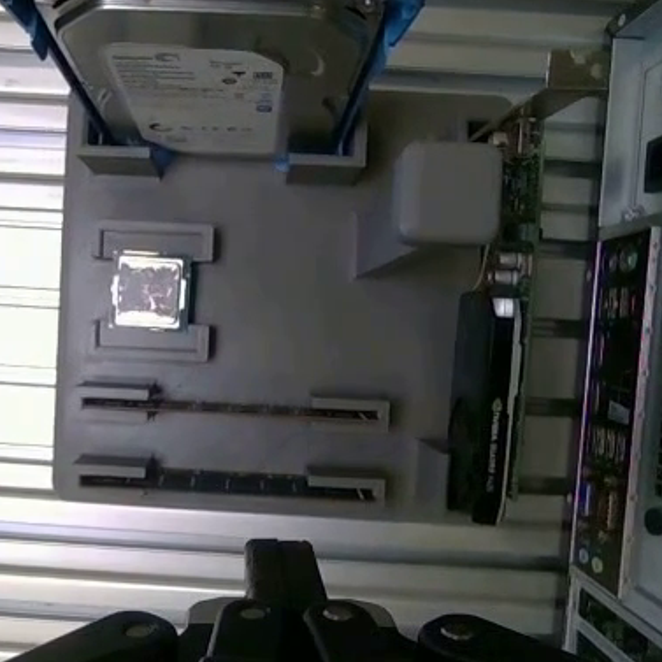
What distance is the hard drive at 204,46 from the camera at (centimeters)? Use a full sentence.
Answer:
From the look of it, the hard drive at 204,46 is 21.3 cm from the camera.
Am I right that the square processor chip at 150,283 is wider than 2 cm?
Answer:
Yes
What is the Euclidean distance between the square processor chip at 150,283 and the hard drive at 204,46 (centimeters)? Use a full sentence.
Answer:
Measured point to point, the square processor chip at 150,283 and the hard drive at 204,46 are 13.1 cm apart.
